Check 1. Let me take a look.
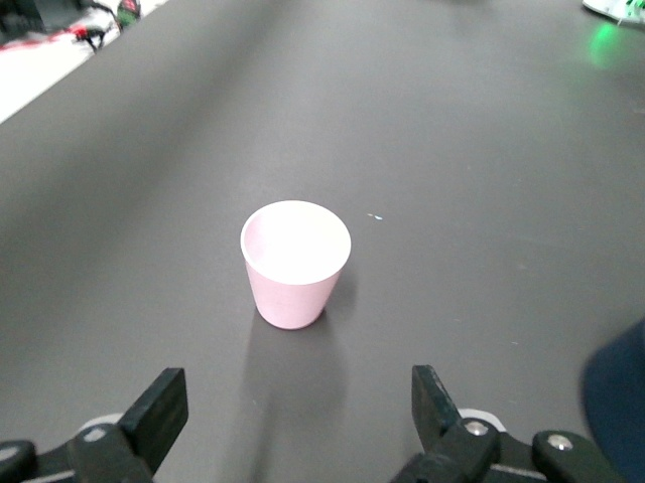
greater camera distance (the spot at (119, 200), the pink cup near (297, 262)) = spot at (119, 200)
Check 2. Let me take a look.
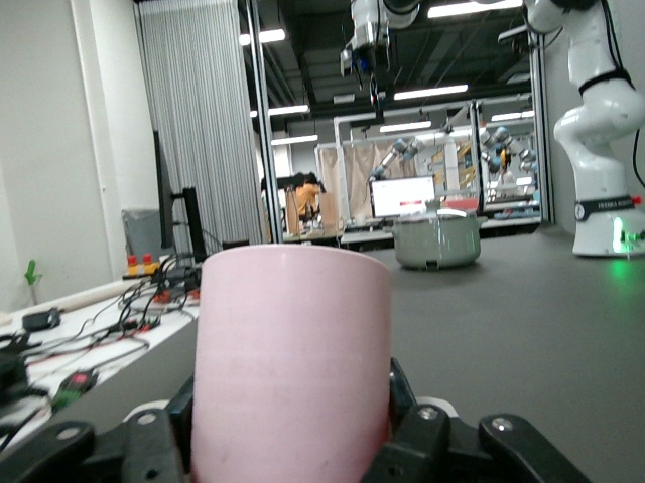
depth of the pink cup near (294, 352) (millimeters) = 106
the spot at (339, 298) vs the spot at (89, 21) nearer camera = spot at (339, 298)
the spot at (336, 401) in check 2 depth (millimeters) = 107
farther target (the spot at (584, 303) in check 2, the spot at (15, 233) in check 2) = spot at (15, 233) in check 2
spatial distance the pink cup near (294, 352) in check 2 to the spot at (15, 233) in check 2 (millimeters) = 3055
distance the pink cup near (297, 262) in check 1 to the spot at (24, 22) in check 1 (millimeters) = 562
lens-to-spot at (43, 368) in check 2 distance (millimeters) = 599
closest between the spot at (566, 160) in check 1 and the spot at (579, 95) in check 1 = spot at (566, 160) in check 1
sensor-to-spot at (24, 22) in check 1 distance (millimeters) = 546
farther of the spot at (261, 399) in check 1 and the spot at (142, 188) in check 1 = spot at (142, 188) in check 1
